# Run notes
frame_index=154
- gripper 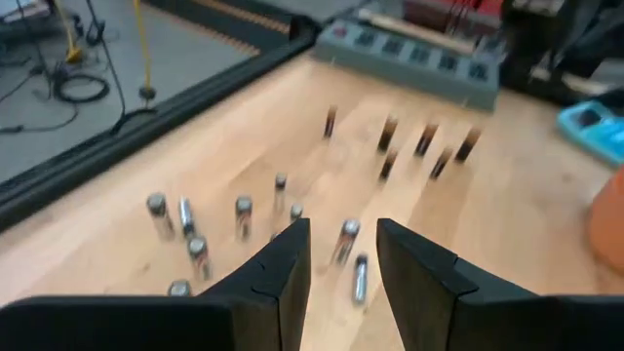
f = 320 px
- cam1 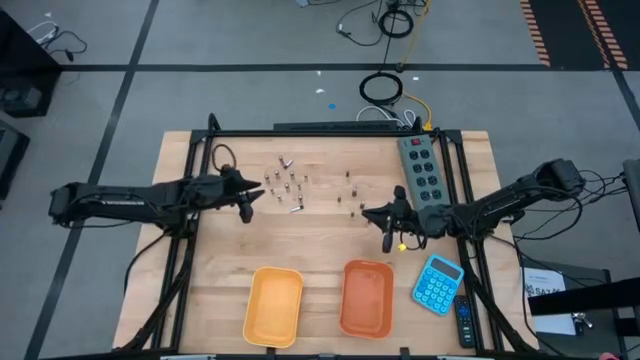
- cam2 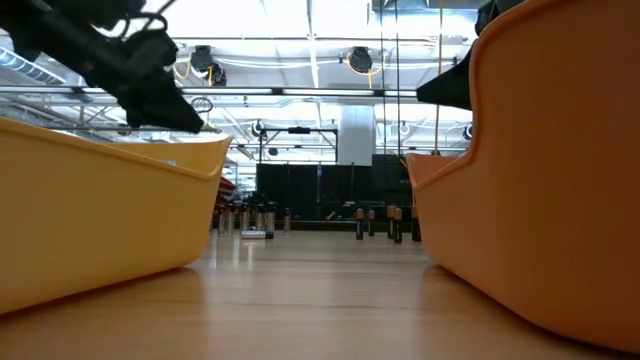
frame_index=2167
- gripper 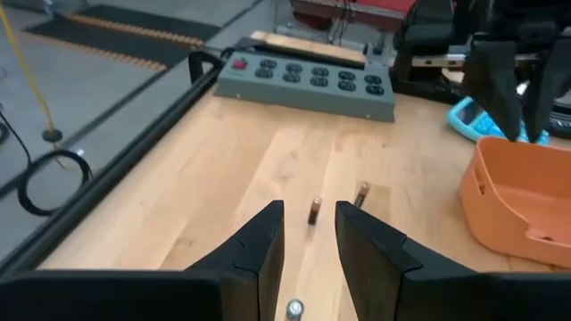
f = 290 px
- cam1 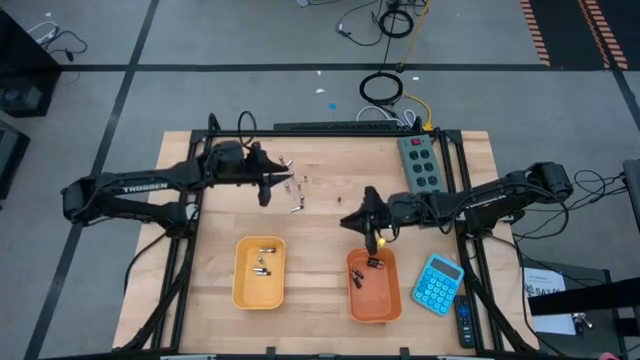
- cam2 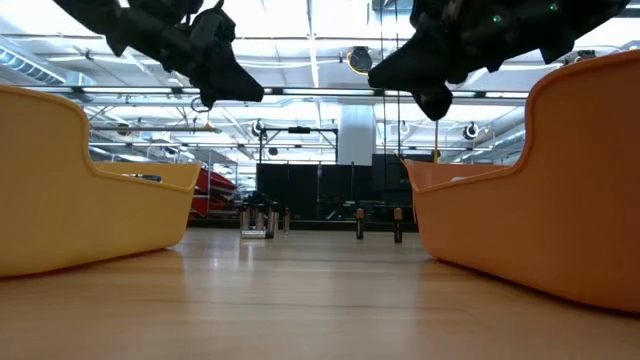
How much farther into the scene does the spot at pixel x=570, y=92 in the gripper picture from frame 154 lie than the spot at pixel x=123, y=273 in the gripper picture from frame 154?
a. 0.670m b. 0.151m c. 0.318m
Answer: c
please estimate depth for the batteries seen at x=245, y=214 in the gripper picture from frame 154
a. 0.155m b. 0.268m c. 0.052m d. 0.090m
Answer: b
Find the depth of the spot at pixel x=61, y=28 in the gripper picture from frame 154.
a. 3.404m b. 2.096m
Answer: b
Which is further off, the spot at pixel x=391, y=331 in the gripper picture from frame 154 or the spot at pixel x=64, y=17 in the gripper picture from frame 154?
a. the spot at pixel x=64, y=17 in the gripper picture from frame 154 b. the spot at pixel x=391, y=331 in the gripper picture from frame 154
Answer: a
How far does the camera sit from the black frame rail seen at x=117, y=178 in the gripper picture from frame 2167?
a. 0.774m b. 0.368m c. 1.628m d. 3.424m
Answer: b
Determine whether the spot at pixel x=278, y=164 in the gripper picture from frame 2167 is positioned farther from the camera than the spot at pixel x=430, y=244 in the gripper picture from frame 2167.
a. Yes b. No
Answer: a
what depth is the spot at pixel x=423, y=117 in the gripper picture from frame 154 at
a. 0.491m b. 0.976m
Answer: a
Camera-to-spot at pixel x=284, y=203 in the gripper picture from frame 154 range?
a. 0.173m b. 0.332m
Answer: b
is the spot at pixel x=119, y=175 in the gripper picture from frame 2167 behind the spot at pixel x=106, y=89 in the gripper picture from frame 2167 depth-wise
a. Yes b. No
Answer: b
